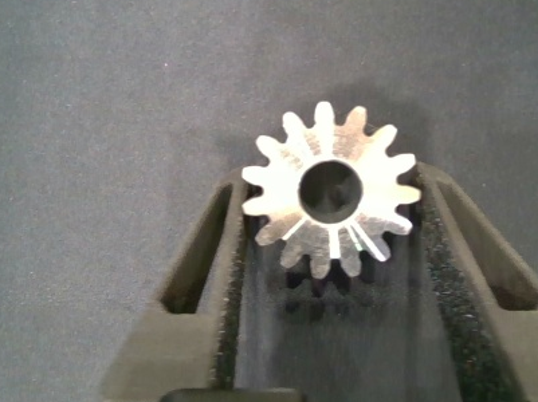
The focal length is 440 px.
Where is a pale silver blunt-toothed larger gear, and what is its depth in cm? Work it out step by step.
Location: (333, 194)
Edge pixels: (331, 105), (331, 261)
Apparent size = 261 − 105 = 156 px
Physical size ≈ 3.8 cm
Depth = focal length × physical size / apparent size = 440 × 3.8 / 156 = 10.7 cm
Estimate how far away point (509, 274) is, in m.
0.084
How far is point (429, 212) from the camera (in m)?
0.103
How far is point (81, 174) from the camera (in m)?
0.129
